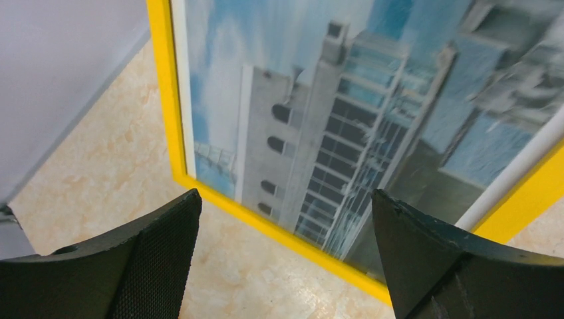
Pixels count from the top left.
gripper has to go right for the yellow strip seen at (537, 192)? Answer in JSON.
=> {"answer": true}
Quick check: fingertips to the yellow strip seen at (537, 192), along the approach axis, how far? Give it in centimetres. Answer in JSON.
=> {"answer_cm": 2}
